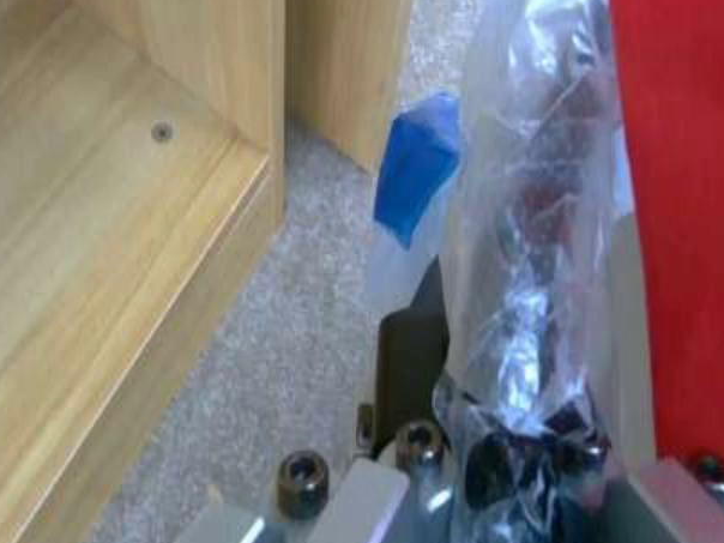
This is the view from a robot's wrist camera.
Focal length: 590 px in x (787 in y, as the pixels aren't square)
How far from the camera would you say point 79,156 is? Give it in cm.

43 cm

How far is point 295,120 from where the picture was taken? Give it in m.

0.58 m

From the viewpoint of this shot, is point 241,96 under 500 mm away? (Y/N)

Y

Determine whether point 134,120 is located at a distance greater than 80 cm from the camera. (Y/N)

N

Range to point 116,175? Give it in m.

0.43 m

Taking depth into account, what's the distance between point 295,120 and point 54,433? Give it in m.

0.31 m

